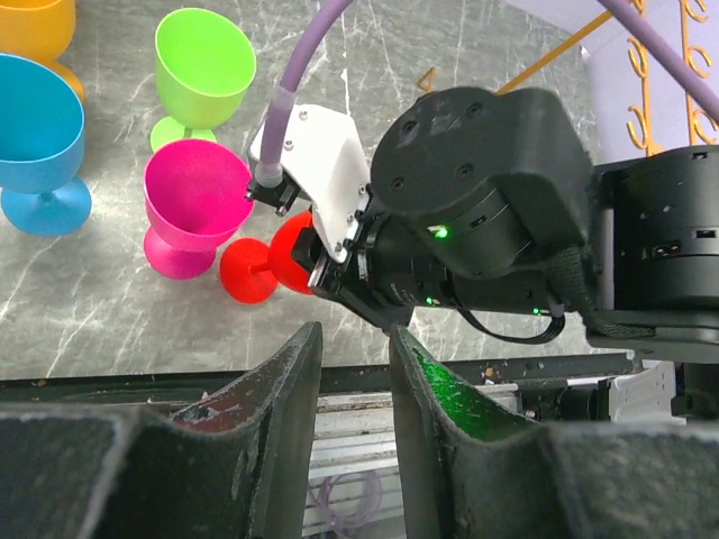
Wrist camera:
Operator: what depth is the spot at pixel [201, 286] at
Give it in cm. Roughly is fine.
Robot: 49 centimeters
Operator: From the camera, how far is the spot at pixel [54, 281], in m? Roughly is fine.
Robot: 0.42 meters
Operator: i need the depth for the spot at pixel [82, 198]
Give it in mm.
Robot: 448 millimeters
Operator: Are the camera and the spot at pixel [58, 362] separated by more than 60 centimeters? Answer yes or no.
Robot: No
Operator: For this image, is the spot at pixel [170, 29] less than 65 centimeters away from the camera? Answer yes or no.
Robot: Yes
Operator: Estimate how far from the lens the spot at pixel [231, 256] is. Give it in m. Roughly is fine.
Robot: 0.49 meters
